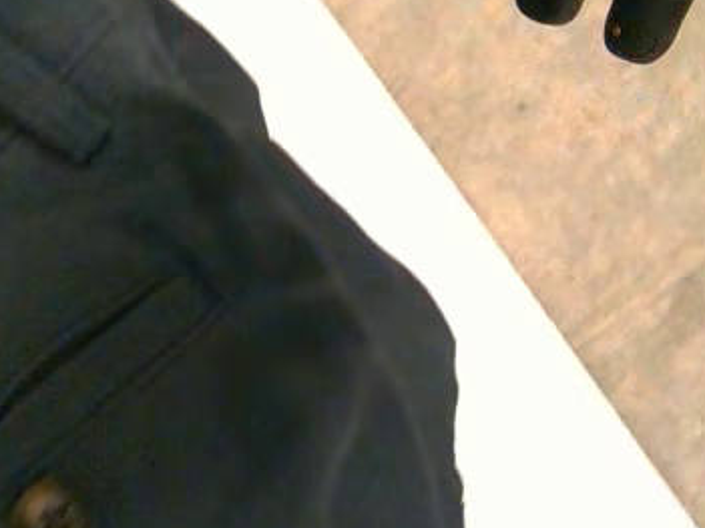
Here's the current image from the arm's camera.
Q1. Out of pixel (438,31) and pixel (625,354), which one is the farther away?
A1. Pixel (438,31)

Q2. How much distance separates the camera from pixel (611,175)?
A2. ~71.2 cm

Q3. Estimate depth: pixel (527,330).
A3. ~67.4 cm

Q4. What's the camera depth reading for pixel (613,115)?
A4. ~71.5 cm

